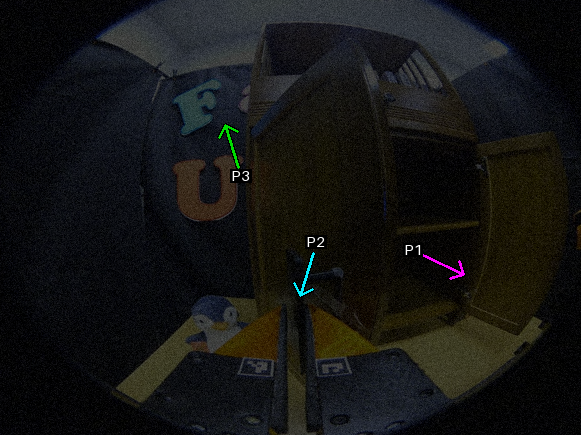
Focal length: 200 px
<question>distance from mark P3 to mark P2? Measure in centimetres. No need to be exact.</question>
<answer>85 cm</answer>
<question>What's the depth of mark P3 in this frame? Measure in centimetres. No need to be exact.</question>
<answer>74 cm</answer>
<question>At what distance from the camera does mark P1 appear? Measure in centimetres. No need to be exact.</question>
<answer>37 cm</answer>
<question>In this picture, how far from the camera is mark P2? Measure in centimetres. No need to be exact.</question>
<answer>12 cm</answer>
